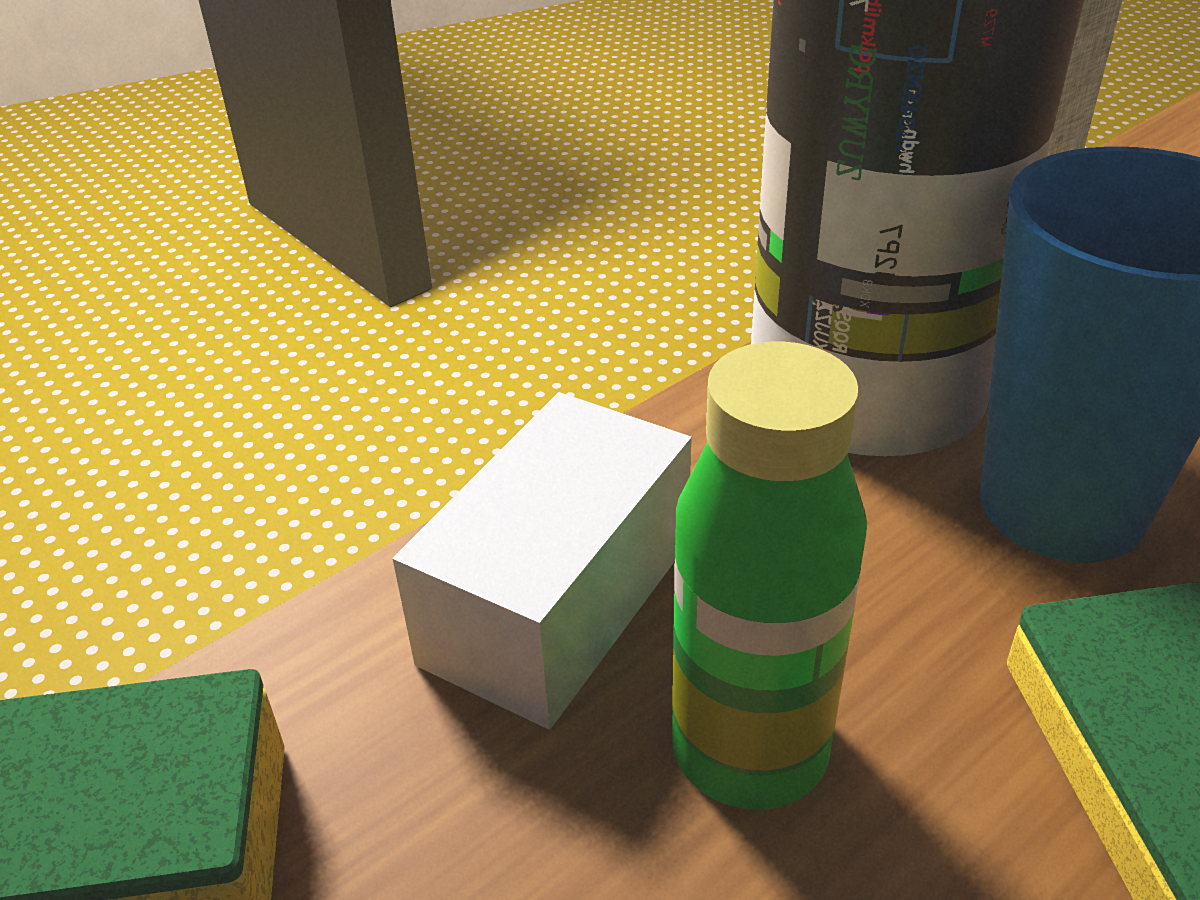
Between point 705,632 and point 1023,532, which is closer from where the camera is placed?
point 705,632

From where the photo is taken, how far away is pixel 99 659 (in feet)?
3.899

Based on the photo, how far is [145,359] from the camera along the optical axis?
63.19 inches

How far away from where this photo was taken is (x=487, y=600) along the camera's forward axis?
0.954 ft

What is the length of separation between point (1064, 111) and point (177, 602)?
127.6 centimetres

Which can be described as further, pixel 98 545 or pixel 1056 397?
pixel 98 545

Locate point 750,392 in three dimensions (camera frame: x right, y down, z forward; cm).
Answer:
(3.0, -1.2, 22.9)

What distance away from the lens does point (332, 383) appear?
5.079 feet

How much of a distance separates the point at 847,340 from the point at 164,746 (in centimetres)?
23.3

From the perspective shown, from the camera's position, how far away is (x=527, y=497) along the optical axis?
320 millimetres

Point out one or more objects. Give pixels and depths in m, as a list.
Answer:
- cup (1094,350): 0.300 m
- bottle (766,576): 0.238 m

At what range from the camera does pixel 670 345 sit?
1592mm

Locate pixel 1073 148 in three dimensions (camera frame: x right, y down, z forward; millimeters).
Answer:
(661, -421, 1600)

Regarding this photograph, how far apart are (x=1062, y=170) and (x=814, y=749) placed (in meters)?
0.181

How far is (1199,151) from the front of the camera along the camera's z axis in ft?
1.853

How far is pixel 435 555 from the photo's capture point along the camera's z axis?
303 mm

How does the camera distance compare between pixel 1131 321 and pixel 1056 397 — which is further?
pixel 1056 397

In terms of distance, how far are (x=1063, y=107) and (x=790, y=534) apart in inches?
58.65
